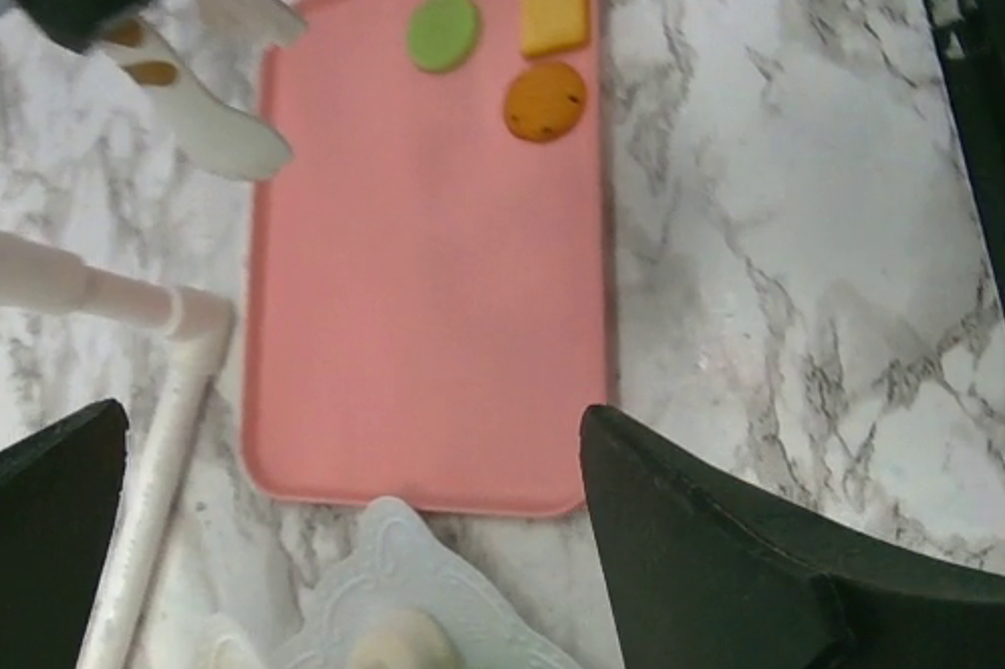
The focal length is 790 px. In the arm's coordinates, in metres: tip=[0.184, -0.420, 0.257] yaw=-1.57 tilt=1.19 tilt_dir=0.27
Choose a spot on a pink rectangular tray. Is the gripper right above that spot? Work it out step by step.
Pink rectangular tray: pixel (427, 339)
Where the gripper would land: (681, 472)
Offset right in the image ≈ -0.123 m
Offset up in the image ≈ 0.073 m
Image right, in the arm's axes = (cos(yaw), sin(yaw)) = (cos(-1.57), sin(-1.57)) = (0.001, -1.000)
Image up, in the arm's axes = (-sin(yaw), cos(yaw)) = (1.000, 0.001)
Move = offset right × image right + offset up × image up = -0.123 × (0.001, -1.000) + 0.073 × (1.000, 0.001) = (0.073, 0.123) m
Goal = tip + move = (0.184, -0.420) + (0.073, 0.123) = (0.257, -0.297) m
Length of the move = √(0.073² + 0.123²) = 0.143 m
Lined up (within 0.02 m)? 0.143 ≥ 0.02, so no
